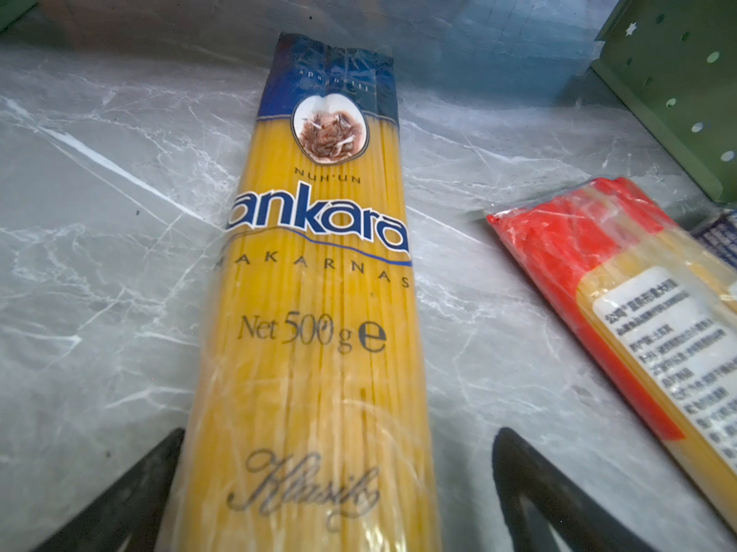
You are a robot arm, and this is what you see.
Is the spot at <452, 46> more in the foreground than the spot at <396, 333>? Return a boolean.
False
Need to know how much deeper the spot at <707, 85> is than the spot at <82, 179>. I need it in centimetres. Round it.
9 cm.
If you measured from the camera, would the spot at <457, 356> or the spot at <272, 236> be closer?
The spot at <272, 236>.
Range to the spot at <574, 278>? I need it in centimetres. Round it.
14 cm.
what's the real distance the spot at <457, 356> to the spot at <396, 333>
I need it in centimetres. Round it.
5 cm.
